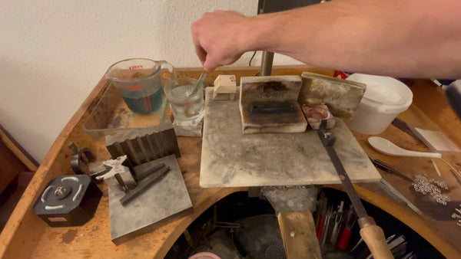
Query: Could you tell me how long the white plastic spoon at x=396, y=149 is in the real world in centimetres? Number only.
Result: 14.0
Query: From the camera, how far is the glass measuring cup at x=140, y=83 in centimetres? Number only.
Result: 53.0
Query: Which is nearer to the camera, would you say: the white plastic container at x=379, y=103 or the black device at x=68, y=201?
Result: black device
Query: Measured side to side, is the black device at x=68, y=201 larger than 5.2 centimeters? Yes or no?
Result: Yes.
Query: I'm about to grab the glass measuring cup at x=140, y=83. How wide is it in centimetres? Number only.
Result: 12.5
Query: Width across the white plastic container at x=379, y=103, please. Measure in centimetres. Number only.
Result: 12.6
